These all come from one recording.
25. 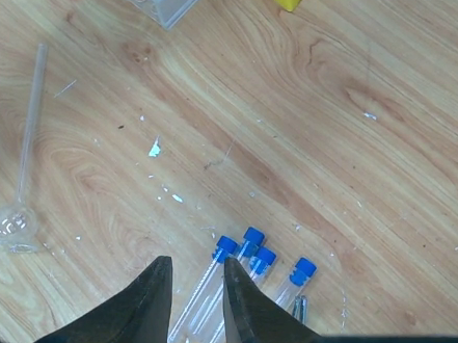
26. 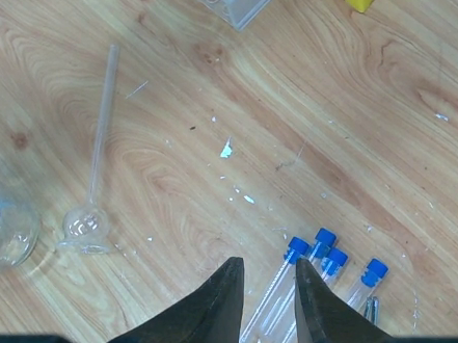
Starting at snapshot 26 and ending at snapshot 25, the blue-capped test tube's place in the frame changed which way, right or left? left
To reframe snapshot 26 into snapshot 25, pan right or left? right
